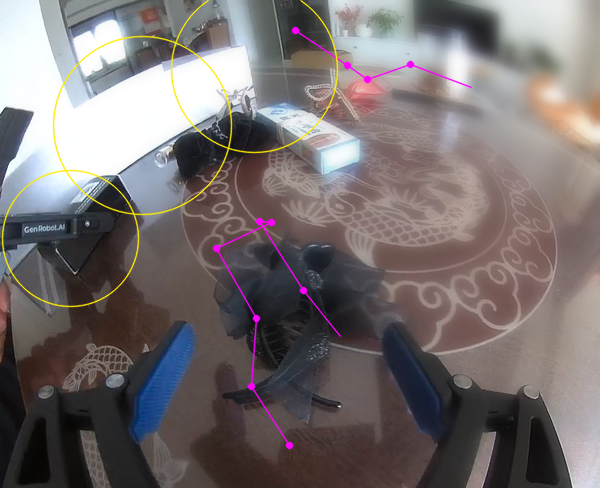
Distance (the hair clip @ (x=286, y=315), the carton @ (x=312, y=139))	16.4 cm
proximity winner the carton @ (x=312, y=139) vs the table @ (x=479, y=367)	The table
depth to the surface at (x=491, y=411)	5.2 cm
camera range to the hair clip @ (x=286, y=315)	11.5 cm
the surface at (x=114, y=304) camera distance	15.4 cm
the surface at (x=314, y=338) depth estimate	10.9 cm
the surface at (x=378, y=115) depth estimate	30.8 cm
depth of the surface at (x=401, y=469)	8.0 cm
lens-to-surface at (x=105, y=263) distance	18.3 cm
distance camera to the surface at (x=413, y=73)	214.5 cm
